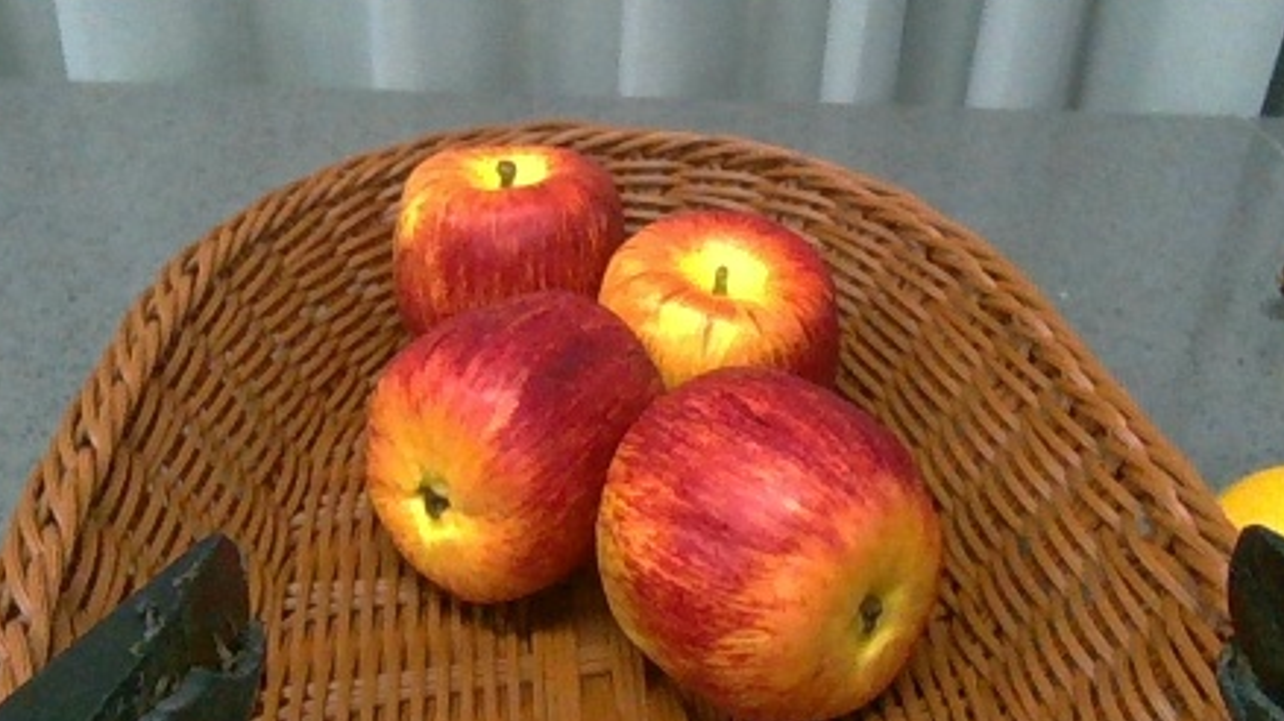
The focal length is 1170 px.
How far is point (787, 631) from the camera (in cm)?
22.5
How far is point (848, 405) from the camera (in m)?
0.24
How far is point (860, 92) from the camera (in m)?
0.64
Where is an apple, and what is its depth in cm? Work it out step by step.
Pixel: (766, 543)
Edge pixels: (615, 450), (916, 643)
Apparent size = √((916 − 615)² + (643 − 450)²) = 358 px
Real size ≈ 7.4 cm
Depth = focal length × real size ÷ apparent size = 1170 × 7.4 ÷ 358 = 24.2 cm
